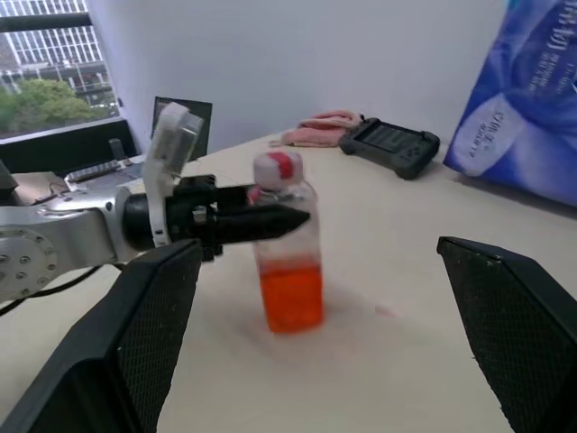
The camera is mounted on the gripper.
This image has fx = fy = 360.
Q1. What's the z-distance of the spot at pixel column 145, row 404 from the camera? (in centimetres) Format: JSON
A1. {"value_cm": 6.6}

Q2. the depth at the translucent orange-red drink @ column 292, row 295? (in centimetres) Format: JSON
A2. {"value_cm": 30.0}

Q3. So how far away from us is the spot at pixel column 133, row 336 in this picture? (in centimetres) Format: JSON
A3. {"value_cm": 6.3}

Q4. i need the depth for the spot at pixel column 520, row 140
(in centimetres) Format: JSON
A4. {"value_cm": 46.2}

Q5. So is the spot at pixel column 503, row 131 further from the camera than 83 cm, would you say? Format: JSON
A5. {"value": false}

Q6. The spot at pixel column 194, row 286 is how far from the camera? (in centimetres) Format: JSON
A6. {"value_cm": 9.6}

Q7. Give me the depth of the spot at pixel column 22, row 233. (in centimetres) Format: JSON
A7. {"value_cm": 23.6}

